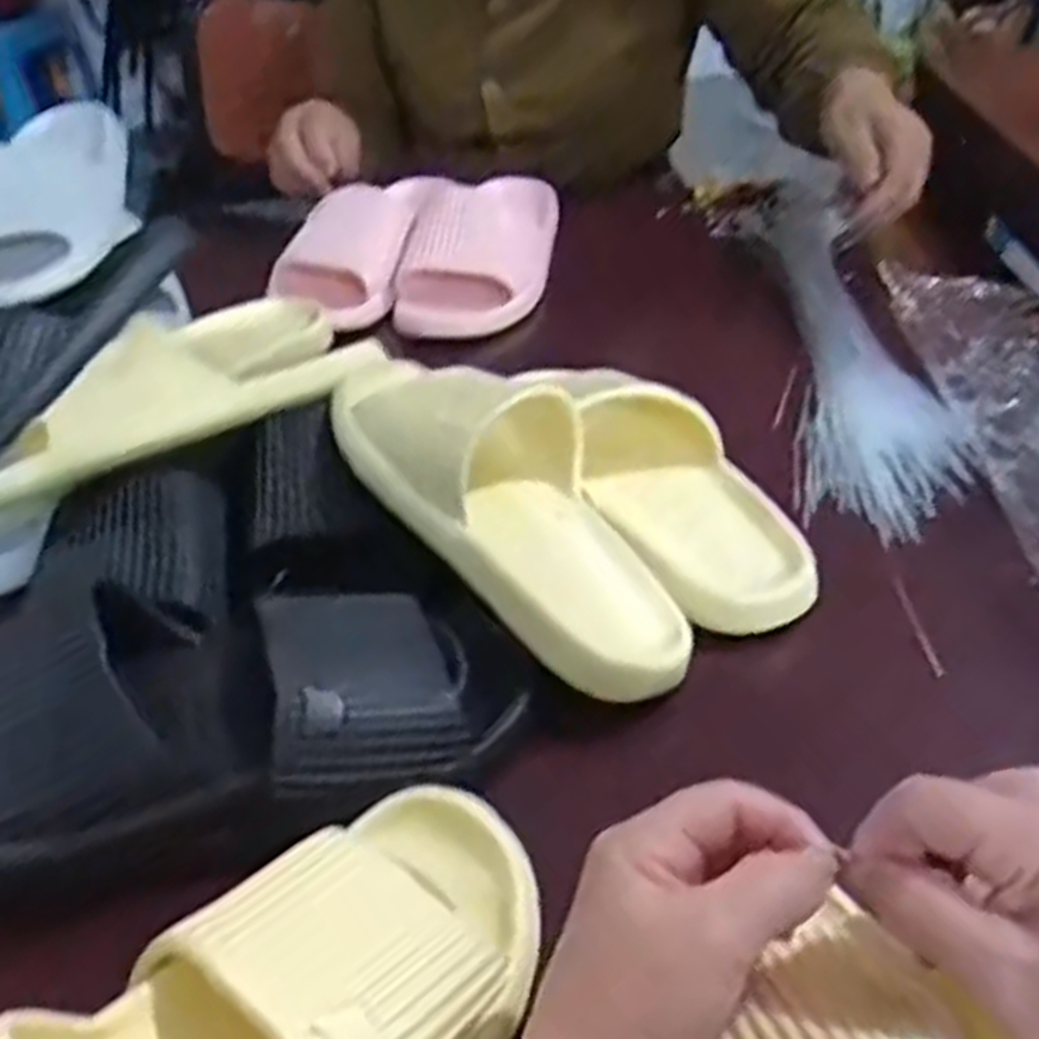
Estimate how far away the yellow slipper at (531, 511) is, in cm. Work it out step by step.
Edges: (369, 366), (682, 680)
Physical size across the view ≈ 22.5 cm
Size in pixels = √((682 - 369)² + (680 - 366)²) = 443 px
Focal length ≈ 1110 px
Distance = focal length · physical size / size in pixels = 1110 · 22.5 / 443 = 56.4 cm
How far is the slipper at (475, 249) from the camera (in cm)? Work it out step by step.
Edges: (401, 257), (552, 255)
Physical size across the view ≈ 12.3 cm
Size in pixels = √((552 - 401)² + (257 - 255)²) = 151 px
Distance = focal length · physical size / size in pixels = 1110 · 12.3 / 151 = 90.4 cm
